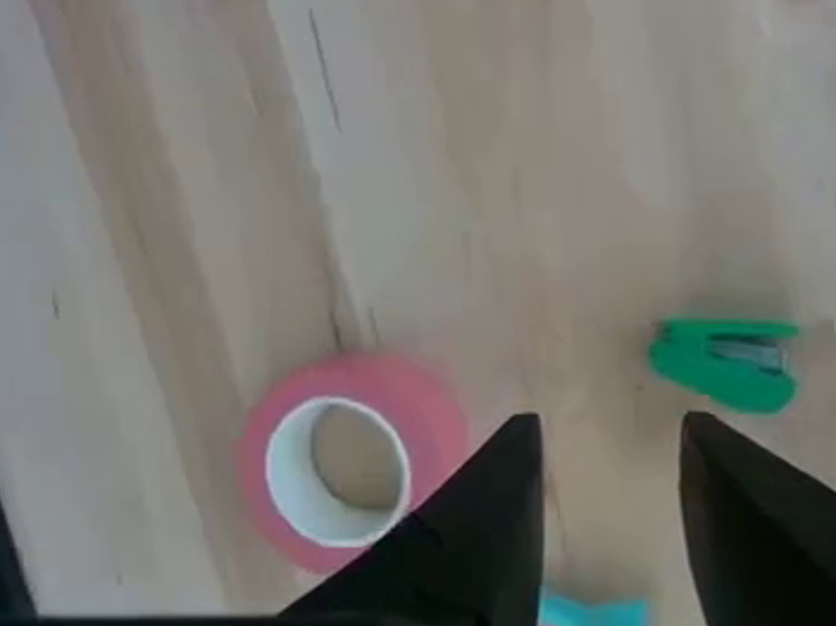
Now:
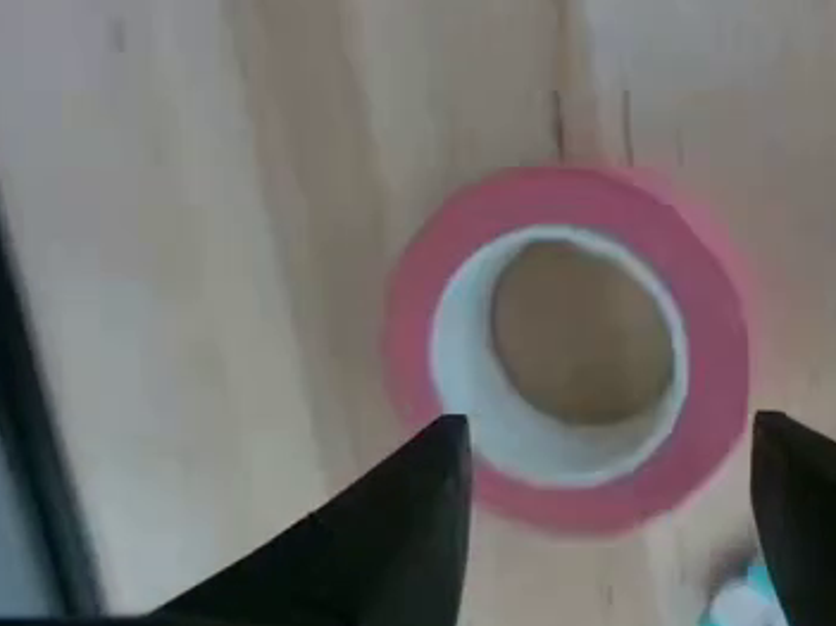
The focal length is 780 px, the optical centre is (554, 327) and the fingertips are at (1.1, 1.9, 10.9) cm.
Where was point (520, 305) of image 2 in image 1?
[324, 441]
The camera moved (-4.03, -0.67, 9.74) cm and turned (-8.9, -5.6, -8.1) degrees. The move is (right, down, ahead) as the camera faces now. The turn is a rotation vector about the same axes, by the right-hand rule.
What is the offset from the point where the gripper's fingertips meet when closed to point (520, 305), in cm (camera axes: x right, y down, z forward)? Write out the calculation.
In image 1: (324, 441)
Lens distortion: small
With the camera's turn undone = (324, 441) rotated by (8.9, 5.6, 8.1) degrees = (401, 291)
Disparity in x = 401 - 520 = -119 px
Pixels from centre = 401 - 554 = -153 px
Depth = (focal length * move right - pixels from centre * move ahead) / disparity = (780 * (-4.03) - (-153) * 9.74) / (-119) = (-3143.4 - (-1490.22)) / (-119) = -1653.18 / (-119) = 13.9 cm
Right of the camera = (x - centre x) * depth / focal length = (520 - 554) * 13.9 / 780 = -0.6 cm
Down from the camera = (y - centre y) * depth / focal length = (305 - 327) * 13.9 / 780 = -0.4 cm
Offset = (right, down, depth) - fingertips = (-0.6, -0.4, 13.9) - (1.1, 1.9, 10.9) = (-1.7, -2.3, 3.0) cm
Would closing now pinch that exact spot? no
